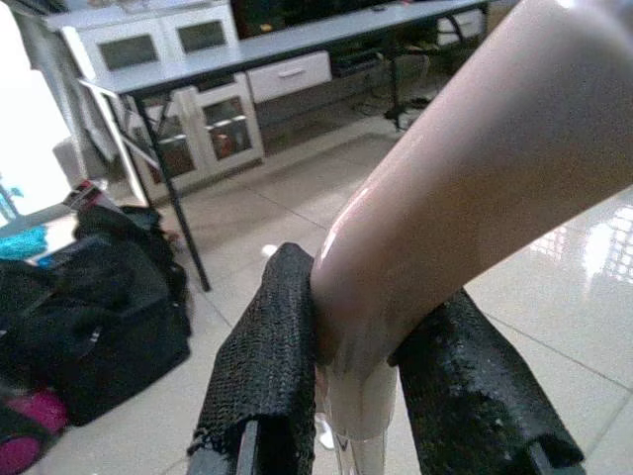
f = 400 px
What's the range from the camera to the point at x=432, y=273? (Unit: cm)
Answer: That's 6cm.
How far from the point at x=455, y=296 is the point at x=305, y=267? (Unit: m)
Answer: ~0.03m
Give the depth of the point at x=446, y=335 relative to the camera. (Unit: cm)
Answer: It's 6cm away.
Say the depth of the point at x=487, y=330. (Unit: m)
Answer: It's about 0.06m away.
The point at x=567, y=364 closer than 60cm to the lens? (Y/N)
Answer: N
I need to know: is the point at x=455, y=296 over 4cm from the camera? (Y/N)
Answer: Y
